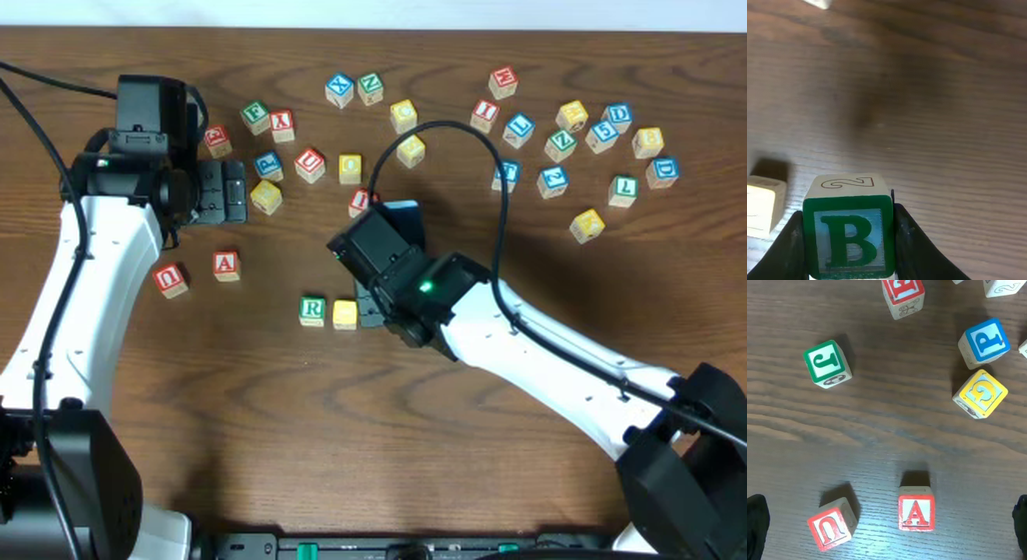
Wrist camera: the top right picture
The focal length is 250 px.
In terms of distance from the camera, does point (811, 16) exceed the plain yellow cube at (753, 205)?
Yes.
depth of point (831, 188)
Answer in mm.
Looks like 91 mm.
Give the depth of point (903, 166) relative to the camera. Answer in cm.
The depth is 18.3 cm.
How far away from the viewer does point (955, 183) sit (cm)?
Close to 18.8 cm.
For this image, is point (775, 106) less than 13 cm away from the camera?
No.
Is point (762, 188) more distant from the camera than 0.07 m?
Yes.
